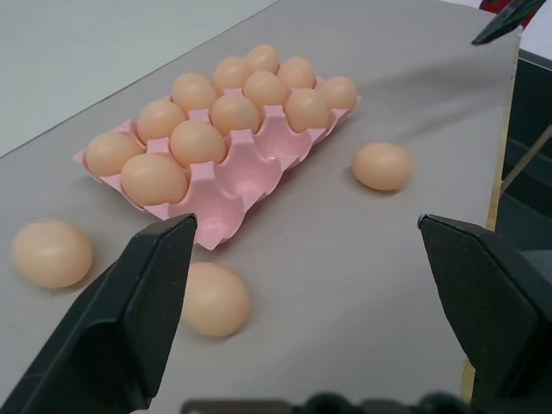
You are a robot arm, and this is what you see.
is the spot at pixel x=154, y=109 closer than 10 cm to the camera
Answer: no
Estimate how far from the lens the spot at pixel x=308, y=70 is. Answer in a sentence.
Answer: Judging by eye, the spot at pixel x=308, y=70 is 33.3 cm from the camera.
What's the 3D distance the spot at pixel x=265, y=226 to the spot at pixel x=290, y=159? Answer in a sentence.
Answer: The estimated distance from the spot at pixel x=290, y=159 to the spot at pixel x=265, y=226 is 5.3 cm.
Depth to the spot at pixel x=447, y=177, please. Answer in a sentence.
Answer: The distance from the camera to the spot at pixel x=447, y=177 is 29.7 cm.
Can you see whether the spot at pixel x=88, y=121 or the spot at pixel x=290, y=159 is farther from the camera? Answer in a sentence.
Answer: From the camera's viewpoint, the farther of the spot at pixel x=88, y=121 and the spot at pixel x=290, y=159 is the spot at pixel x=88, y=121.
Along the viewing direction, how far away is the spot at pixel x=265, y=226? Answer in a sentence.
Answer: In camera coordinates, the spot at pixel x=265, y=226 has a depth of 25.2 cm.
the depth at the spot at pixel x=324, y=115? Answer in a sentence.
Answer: Relative to the camera, the spot at pixel x=324, y=115 sits at a depth of 28.9 cm.
